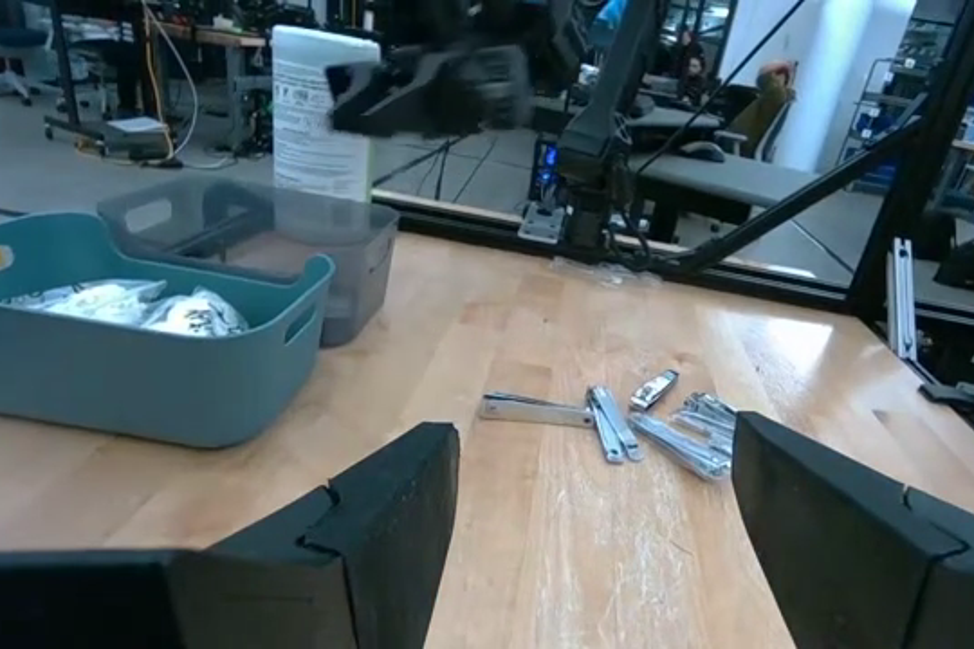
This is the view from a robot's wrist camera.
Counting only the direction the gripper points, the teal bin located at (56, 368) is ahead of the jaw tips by 0.172 m.
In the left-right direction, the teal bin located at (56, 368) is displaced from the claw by 0.257 m left.
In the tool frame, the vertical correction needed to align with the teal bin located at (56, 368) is 0.063 m down.
